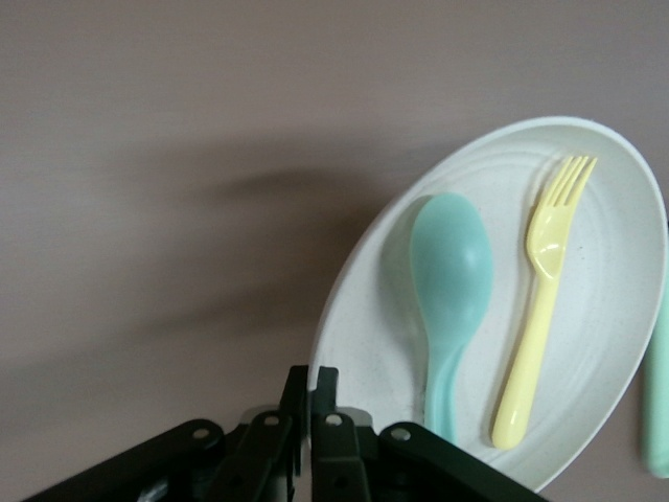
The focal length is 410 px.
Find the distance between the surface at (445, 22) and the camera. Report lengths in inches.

9.8 inches

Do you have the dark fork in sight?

no

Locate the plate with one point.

(596, 345)

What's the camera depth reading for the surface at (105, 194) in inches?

7.9 inches

